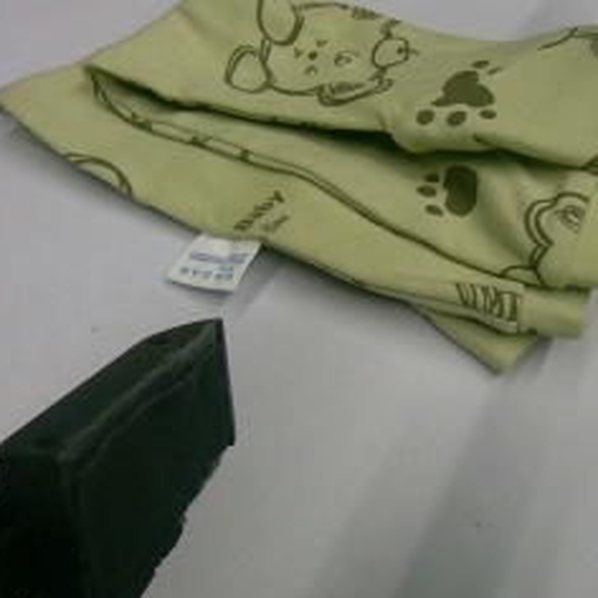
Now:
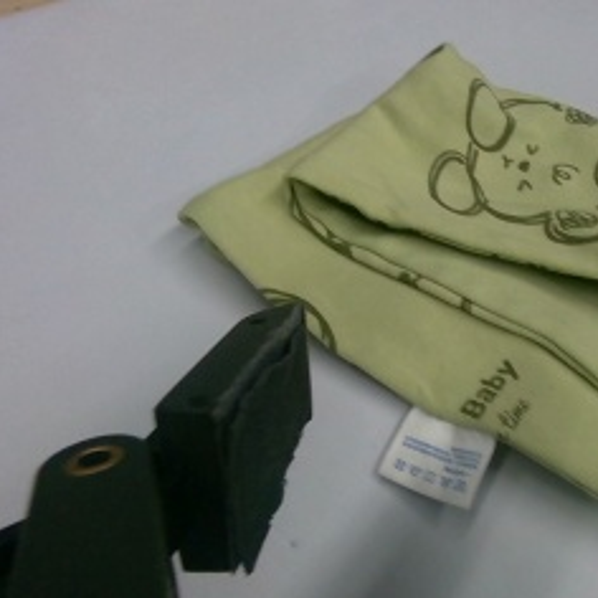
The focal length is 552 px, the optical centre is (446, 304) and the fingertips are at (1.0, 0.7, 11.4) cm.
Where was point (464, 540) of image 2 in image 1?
[239, 318]
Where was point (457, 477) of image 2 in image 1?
[227, 272]
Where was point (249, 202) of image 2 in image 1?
[58, 92]
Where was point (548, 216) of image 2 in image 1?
[322, 87]
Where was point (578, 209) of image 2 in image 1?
[350, 80]
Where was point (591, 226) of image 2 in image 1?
[354, 90]
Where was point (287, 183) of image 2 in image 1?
[88, 72]
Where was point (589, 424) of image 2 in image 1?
[339, 228]
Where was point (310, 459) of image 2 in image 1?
[109, 275]
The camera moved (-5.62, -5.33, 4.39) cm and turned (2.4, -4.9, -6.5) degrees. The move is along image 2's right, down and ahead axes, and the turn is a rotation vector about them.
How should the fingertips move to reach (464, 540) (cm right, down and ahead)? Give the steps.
Match in image 1: (239, 318)
Lens distortion: small
Without the rotation = (239, 318) rotated by (-2.4, 4.9, 6.5) degrees = (289, 320)
Parallax in y = 320 - 540 = -220 px
Pixels from centre = 320 - 304 = 16 px
Depth = (focal length * move down - pixels from centre * move ahead) / parallax = (552 * (-5.33) - 16 * 4.39) / (-220) = (-2942.16 - 70.24) / (-220) = -3012.4 / (-220) = 13.7 cm
Right of the camera = (x - centre x) * depth / focal length = (464 - 446) * 13.7 / 552 = 0.4 cm
Down from the camera = (y - centre y) * depth / focal length = (540 - 304) * 13.7 / 552 = 5.9 cm
From the fingertips = (right, down, depth) - fingertips = (0.4, 5.9, 13.7) - (1.0, 0.7, 11.4) = (-0.6, 5.2, 2.3) cm
Is that point where the fingertips would close? no
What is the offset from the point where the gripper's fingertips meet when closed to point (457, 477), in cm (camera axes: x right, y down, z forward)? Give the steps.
Match in image 1: (227, 272)
Lens distortion: small
Without the rotation = (227, 272) rotated by (-2.4, 4.9, 6.5) degrees = (284, 275)
Parallax in y = 275 - 477 = -202 px
Pixels from centre = 275 - 304 = -29 px
Depth = (focal length * move down - pixels from centre * move ahead) / parallax = (552 * (-5.33) - (-29) * 4.39) / (-202) = (-2942.16 - (-127.31)) / (-202) = -2814.85 / (-202) = 13.9 cm
Right of the camera = (x - centre x) * depth / focal length = (457 - 446) * 13.9 / 552 = 0.3 cm
Down from the camera = (y - centre y) * depth / focal length = (477 - 304) * 13.9 / 552 = 4.4 cm
From the fingertips = (right, down, depth) - fingertips = (0.3, 4.4, 13.9) - (1.0, 0.7, 11.4) = (-0.7, 3.7, 2.5) cm
Is that point where the fingertips would close? no
